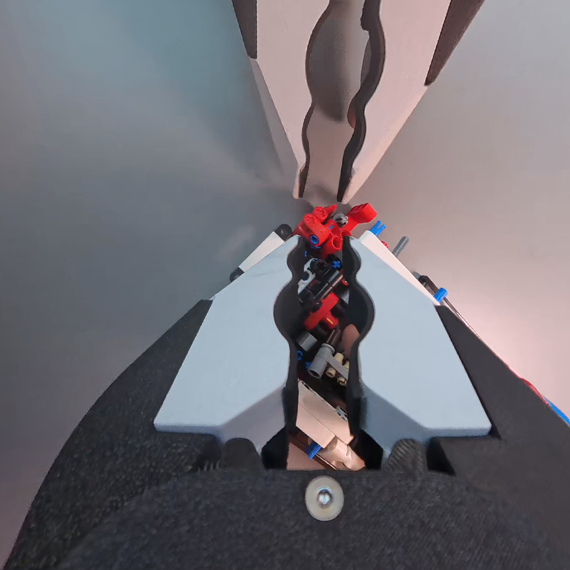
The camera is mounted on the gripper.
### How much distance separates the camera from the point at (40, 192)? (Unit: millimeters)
166

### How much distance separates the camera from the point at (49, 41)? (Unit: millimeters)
158

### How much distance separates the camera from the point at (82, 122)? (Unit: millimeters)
164

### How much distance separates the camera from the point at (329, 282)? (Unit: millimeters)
158

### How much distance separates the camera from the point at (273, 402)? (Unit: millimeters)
71

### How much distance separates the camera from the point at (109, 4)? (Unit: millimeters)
159

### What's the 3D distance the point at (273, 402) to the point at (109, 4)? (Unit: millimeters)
196

